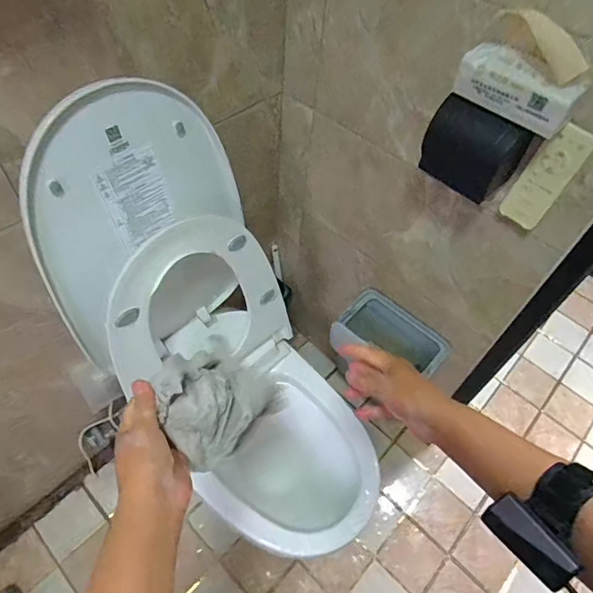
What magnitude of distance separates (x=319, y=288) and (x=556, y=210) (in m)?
0.759

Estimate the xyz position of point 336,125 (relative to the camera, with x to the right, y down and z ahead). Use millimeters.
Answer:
(87, -370, 964)

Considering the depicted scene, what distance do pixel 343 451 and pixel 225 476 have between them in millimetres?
306

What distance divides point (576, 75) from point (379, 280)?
653 mm

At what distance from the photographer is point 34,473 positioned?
44.15 inches

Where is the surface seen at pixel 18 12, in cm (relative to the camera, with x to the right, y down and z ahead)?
(-36.0, -36.7, 57.5)

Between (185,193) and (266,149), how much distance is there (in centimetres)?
39.6

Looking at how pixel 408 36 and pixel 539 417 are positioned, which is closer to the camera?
pixel 408 36

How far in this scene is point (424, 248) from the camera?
0.962m

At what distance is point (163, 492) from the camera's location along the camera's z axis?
0.378 m

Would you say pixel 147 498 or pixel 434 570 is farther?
pixel 434 570

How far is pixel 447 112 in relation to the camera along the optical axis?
669mm

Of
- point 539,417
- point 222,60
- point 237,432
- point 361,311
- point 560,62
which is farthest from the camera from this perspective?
point 539,417

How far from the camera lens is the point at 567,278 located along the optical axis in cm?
82.2

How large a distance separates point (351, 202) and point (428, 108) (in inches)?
12.29

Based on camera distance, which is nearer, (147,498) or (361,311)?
(147,498)

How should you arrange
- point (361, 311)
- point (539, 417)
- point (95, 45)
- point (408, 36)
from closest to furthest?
1. point (95, 45)
2. point (408, 36)
3. point (361, 311)
4. point (539, 417)

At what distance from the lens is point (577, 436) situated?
58.19 inches

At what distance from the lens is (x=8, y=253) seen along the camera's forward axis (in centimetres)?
75.0

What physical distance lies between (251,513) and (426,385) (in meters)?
0.616

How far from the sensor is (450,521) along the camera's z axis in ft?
4.248

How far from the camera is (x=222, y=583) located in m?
1.174

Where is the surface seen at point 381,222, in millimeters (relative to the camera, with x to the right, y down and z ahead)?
(195, -171, 1025)
